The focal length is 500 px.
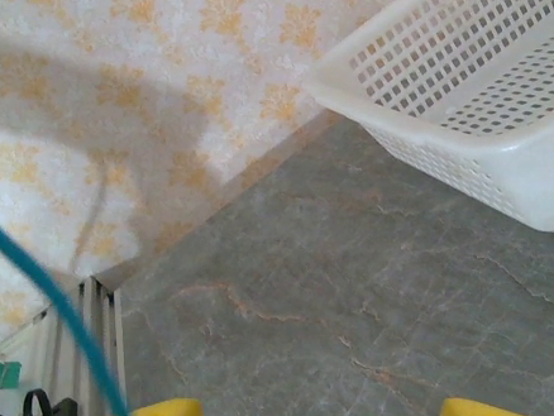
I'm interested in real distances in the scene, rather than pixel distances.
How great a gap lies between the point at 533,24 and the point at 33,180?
550 millimetres

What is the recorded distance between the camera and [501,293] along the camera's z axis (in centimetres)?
28.1

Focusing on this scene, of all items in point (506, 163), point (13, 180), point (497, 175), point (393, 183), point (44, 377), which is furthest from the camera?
point (13, 180)

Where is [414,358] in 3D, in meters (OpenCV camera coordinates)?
(0.082, 0.089, 0.283)

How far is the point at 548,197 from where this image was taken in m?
0.254

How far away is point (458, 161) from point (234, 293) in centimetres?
23.3

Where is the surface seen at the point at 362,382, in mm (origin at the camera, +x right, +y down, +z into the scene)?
(52, 106, 291)

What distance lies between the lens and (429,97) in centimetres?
44.9

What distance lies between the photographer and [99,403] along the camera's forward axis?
43.3 centimetres

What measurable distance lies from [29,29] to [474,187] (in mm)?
466

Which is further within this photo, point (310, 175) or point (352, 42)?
point (310, 175)

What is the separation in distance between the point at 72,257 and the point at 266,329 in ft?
1.154

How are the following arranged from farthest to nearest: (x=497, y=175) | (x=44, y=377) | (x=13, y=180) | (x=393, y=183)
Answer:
(x=13, y=180), (x=44, y=377), (x=393, y=183), (x=497, y=175)

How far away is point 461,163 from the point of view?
28.2cm

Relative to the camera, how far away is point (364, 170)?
0.466 metres

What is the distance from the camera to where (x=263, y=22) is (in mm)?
593

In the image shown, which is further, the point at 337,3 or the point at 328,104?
the point at 337,3

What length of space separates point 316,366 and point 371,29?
0.935ft

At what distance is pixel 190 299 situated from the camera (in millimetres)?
471

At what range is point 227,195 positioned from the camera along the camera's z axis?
661 millimetres

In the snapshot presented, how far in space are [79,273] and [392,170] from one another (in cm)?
42.1

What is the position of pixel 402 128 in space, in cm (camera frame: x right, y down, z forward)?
(7.0, -4.4, 27.1)

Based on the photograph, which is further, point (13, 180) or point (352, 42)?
point (13, 180)
